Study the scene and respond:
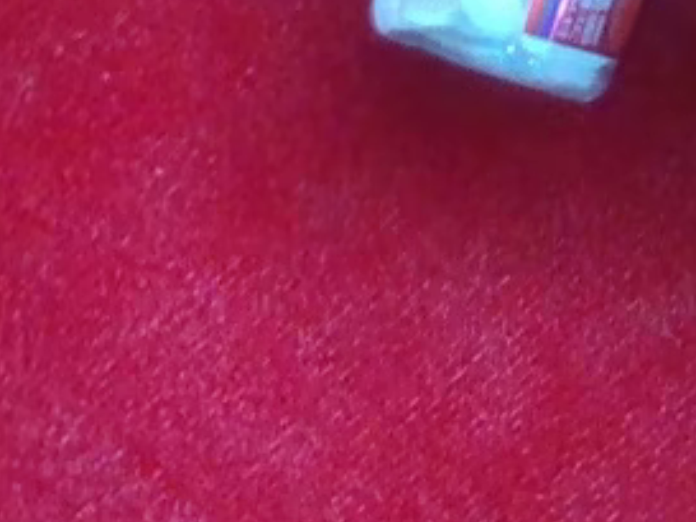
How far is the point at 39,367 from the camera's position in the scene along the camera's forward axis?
27.7 cm

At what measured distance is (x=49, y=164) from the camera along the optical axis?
269 mm

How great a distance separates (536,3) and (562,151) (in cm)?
4.9

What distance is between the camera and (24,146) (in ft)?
0.881

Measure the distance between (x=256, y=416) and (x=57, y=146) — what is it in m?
0.060

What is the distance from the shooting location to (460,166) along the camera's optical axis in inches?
10.77

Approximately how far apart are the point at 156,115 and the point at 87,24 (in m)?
0.020

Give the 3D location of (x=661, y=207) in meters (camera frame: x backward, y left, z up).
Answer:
(-0.277, -0.054, 0.009)

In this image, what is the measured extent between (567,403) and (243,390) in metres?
0.058

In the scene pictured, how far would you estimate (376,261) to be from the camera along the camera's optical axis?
27.6cm

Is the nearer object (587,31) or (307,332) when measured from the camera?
(587,31)

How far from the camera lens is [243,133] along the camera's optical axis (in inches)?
10.63

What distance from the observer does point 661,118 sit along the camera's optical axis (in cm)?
27.3

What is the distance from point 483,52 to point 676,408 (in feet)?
0.278

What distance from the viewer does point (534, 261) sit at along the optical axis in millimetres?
278

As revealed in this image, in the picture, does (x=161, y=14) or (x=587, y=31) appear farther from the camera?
(x=161, y=14)

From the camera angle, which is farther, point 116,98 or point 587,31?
point 116,98

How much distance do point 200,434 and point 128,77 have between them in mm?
66

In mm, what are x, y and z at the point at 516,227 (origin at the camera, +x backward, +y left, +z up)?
(-276, -29, 6)

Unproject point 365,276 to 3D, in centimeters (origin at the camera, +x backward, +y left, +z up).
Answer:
(-27.7, -0.3, -0.3)

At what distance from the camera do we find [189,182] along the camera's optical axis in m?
0.271
